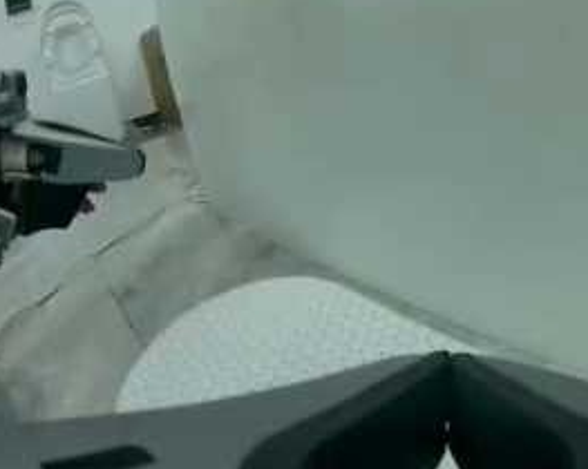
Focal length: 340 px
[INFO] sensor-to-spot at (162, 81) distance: 244.2 cm
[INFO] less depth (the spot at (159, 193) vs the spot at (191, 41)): the spot at (191, 41)
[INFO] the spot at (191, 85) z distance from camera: 73.8 cm
